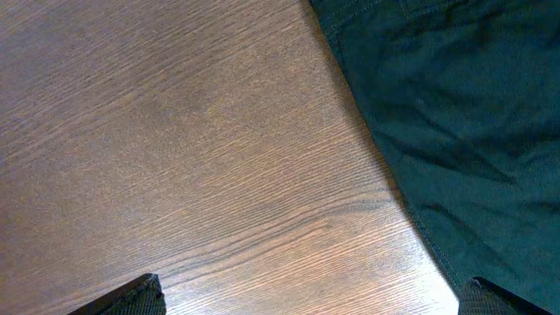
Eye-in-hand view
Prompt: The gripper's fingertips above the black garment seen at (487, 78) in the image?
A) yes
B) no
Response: B

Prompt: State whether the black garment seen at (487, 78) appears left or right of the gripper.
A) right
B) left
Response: A

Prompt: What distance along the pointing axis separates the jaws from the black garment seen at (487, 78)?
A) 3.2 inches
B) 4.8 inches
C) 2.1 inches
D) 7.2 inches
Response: D

